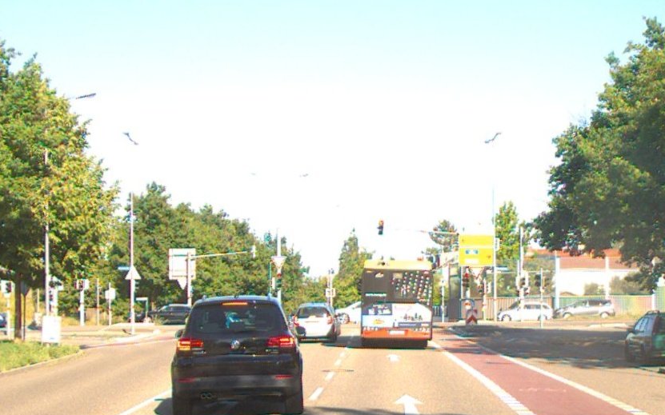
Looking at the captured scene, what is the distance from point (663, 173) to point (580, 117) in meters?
16.2

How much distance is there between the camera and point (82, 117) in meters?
49.5

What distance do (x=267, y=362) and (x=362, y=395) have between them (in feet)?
17.1

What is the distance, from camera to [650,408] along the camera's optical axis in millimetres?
19785

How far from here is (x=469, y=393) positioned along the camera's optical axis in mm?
22864

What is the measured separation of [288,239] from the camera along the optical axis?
7307 centimetres

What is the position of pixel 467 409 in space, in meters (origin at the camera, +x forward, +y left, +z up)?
(19.30, -2.03, -2.91)

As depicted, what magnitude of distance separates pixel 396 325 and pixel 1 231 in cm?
1384

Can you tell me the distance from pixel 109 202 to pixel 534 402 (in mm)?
31124

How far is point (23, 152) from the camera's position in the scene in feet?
127

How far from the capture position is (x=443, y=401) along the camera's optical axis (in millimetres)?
21017

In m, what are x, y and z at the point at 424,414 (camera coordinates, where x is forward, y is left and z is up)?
(18.55, -1.33, -2.85)

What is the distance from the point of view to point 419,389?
24089 mm

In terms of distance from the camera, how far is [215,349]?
17.4m

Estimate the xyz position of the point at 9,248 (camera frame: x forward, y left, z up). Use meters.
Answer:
(47.80, 11.59, -1.45)

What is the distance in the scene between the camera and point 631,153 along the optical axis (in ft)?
145
